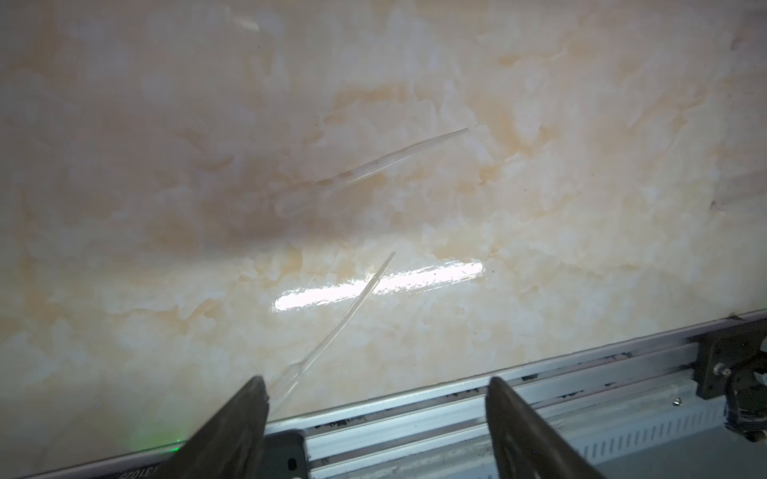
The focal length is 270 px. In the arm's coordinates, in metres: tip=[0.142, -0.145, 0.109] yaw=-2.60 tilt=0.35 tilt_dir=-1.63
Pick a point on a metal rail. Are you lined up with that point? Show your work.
Metal rail: at (539, 398)
Where the gripper would land: (341, 286)
Offset right in the picture ≈ 0.187 m
Offset up in the picture ≈ -0.118 m
Picture right, in the arm's axes = (cos(yaw), sin(yaw)) = (cos(-2.60), sin(-2.60)) = (-0.857, -0.516)
Picture up, in the arm's axes = (-sin(yaw), cos(yaw)) = (0.516, -0.857)
Move = offset right × picture right + offset up × picture up = 0.187 × (-0.857, -0.516) + (-0.118) × (0.516, -0.857) = (-0.221, 0.005) m
New position = tip + move = (0.142, -0.145) + (-0.221, 0.005) = (-0.079, -0.140) m
Length of the move = √((-0.221)² + 0.005²) = 0.221 m
Lined up (within 0.02 m)? 0.221 ≥ 0.02, so no
